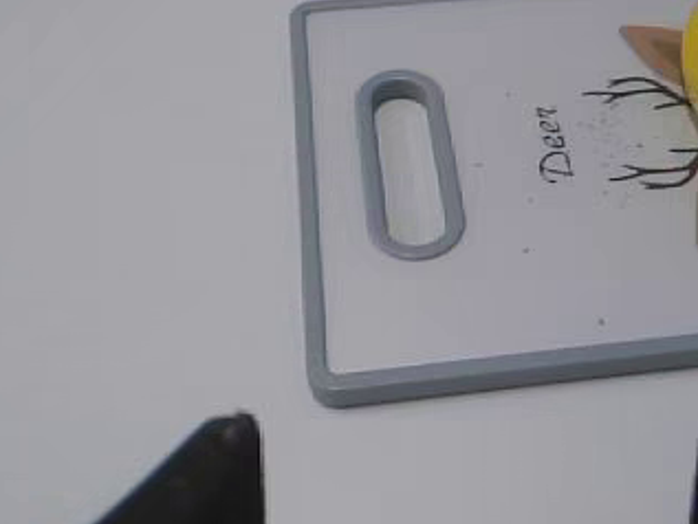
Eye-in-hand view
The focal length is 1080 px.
**whether point (x=223, y=362) is farther from the viewer than point (x=142, y=500)
(yes/no)**
Yes.

**i need the depth for point (x=73, y=520)**
38.2 cm.

**Tell me which of point (x=426, y=309) and point (x=300, y=20) is more distant from the lens.**
Farther: point (x=300, y=20)

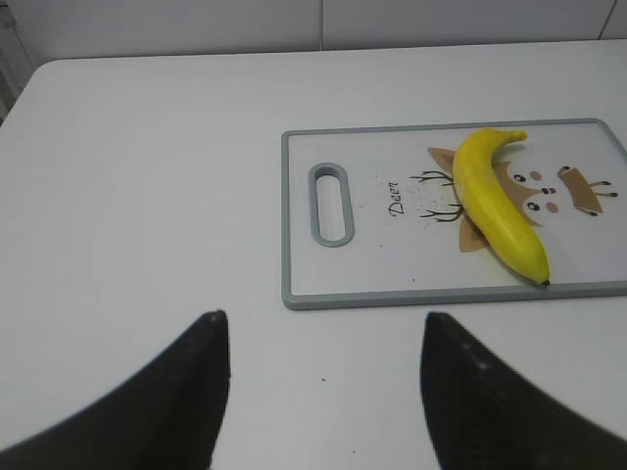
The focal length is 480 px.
**whether point (x=183, y=310) is farther from the viewer than point (x=411, y=64)
(yes/no)**
No.

**i need the depth for point (x=277, y=298)**
40.5 cm.

**Tell me which of point (x=567, y=293) and point (x=499, y=86) is more distant from the lens.**
Farther: point (x=499, y=86)

